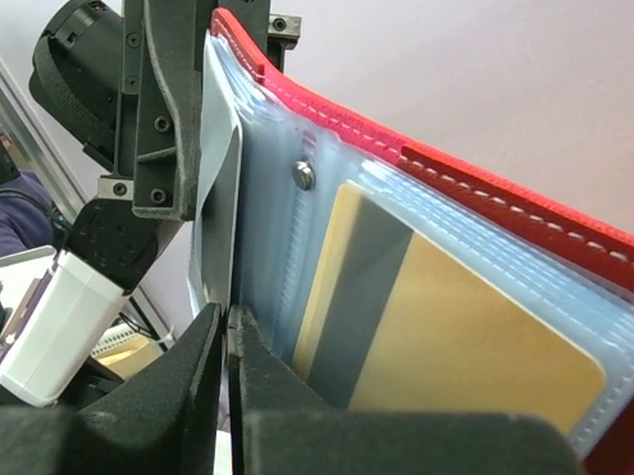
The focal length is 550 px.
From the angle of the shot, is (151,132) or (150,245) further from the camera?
(150,245)

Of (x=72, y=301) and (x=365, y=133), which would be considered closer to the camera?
(x=365, y=133)

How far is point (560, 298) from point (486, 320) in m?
0.012

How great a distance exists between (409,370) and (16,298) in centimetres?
57.3

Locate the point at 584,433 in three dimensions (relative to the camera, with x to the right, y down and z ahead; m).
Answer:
(0.039, 0.029, 0.086)

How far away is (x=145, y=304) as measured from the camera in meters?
0.766

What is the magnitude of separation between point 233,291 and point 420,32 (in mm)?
525

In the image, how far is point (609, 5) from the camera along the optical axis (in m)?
0.582

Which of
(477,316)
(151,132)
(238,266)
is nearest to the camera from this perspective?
(477,316)

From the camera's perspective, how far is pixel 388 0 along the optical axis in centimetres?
58.7

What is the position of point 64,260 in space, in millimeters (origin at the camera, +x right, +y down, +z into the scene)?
(-172, 16, 358)

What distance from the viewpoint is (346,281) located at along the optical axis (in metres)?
0.114

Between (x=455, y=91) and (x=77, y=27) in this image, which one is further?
(x=455, y=91)

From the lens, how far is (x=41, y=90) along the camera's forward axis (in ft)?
1.012

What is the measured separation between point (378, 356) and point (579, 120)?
60.6cm

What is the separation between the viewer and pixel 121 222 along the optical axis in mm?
331

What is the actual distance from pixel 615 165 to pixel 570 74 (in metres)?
0.119

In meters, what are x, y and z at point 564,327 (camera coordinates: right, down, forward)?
(0.036, 0.013, 0.087)

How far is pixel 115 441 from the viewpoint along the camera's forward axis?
1.61 inches

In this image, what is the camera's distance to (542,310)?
0.088m

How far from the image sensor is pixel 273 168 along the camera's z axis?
0.417 feet

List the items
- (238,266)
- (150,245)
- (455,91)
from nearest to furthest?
(238,266) < (150,245) < (455,91)

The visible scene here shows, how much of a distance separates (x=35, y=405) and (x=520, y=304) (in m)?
0.447
